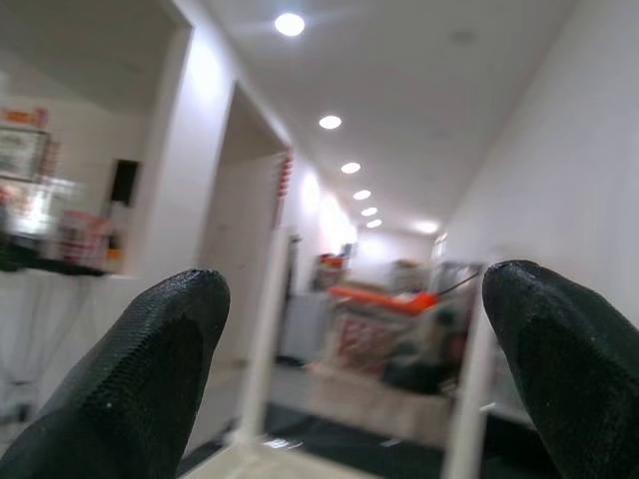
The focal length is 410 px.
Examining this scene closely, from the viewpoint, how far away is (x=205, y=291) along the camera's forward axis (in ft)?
0.272

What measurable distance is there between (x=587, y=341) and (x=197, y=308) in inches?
2.70

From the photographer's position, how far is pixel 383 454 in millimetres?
811

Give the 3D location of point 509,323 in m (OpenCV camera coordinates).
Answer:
(0.041, 0.019, 0.085)

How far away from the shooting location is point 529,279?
0.083m

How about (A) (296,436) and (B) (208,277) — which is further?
(A) (296,436)

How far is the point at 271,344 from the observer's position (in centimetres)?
68.9

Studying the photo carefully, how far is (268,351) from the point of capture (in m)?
0.687

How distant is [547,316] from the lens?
7.3 centimetres

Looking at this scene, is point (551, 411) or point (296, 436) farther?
point (296, 436)

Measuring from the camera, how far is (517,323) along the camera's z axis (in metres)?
0.082

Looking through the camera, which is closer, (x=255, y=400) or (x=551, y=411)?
(x=551, y=411)

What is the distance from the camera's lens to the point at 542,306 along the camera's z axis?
76 mm

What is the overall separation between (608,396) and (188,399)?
7.0 centimetres

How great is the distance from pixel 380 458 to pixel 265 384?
1.004 feet

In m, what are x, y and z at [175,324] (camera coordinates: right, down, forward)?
(-0.025, 0.016, 0.071)

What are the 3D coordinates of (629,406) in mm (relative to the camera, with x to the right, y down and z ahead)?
(45, 25, 58)

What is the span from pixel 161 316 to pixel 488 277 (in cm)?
7.5

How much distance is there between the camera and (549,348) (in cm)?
7.3
